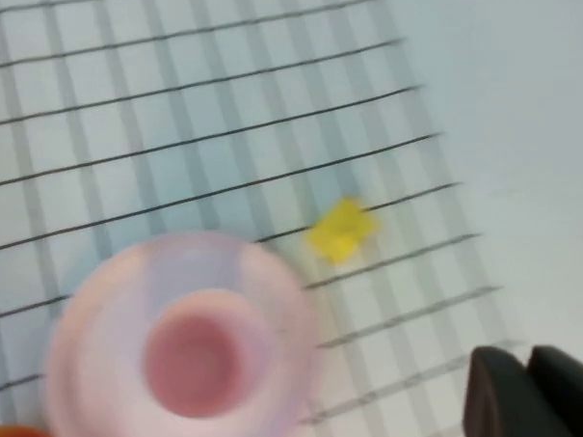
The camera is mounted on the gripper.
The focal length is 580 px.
How far is the spot at <126, 167> from where the picture was taken? Report lengths in centimetres. Write numbers in words.
Forty-eight centimetres
which one is more distant the spot at <309, 53> or the spot at <14, 304>
The spot at <309, 53>
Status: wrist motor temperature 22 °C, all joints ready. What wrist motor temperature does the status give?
22 °C
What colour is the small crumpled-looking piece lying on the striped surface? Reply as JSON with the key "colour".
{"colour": "yellow"}
Need depth of the spot at <54, 352> from the camera. Report lengths in centimetres. Write numbers in words.
Forty-two centimetres
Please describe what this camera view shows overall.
The view looks down at a pale surface with a grid of dark lines and softer grey stripes, next to a plain pale area at the upper right. A round pink dish-like object with a darker pink centre sits at the lower left, with a small yellow piece near it. Part of something red or orange shows in the bottom left corner, and dark gripper tips show at the bottom right.
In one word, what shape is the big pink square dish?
Round
Looking at this photo, what's the depth of the spot at <4, 13>? Report lengths in centimetres. Write numbers in words.
Forty-nine centimetres
